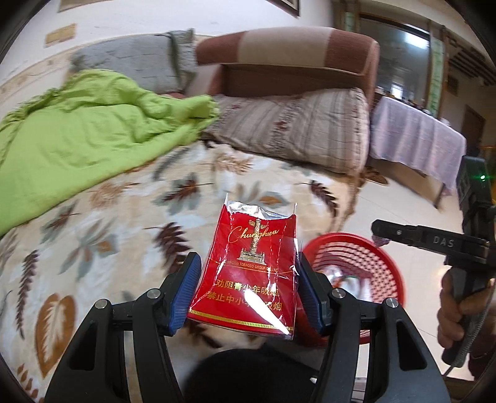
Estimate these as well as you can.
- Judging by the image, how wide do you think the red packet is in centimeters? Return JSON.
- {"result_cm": 5.0}
